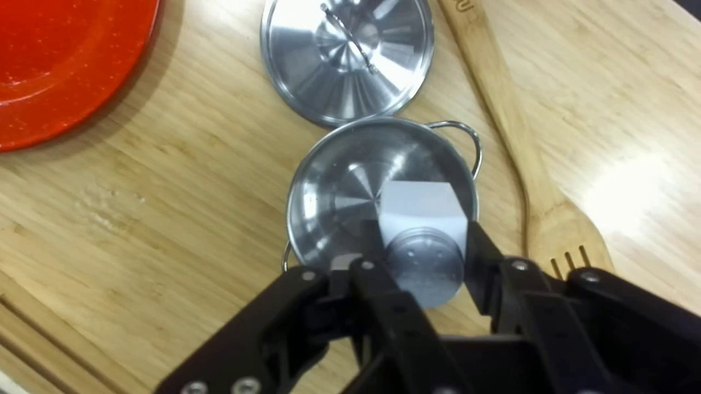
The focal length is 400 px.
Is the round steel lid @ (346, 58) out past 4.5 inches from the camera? Yes
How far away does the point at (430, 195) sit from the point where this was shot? 7.0 inches
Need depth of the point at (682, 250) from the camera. 12.6 inches
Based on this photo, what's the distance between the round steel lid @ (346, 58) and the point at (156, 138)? 5.9 inches
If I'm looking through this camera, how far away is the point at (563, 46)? 11.5 inches
